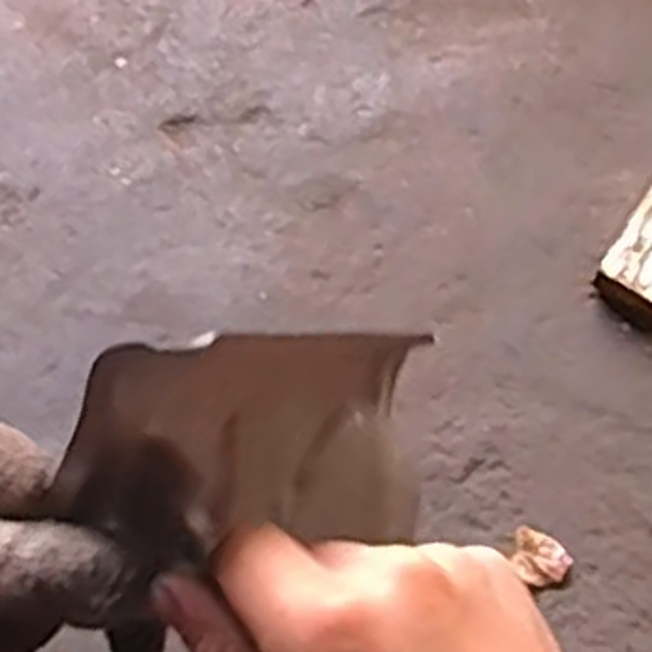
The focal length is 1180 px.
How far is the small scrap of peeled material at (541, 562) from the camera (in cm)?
83.0
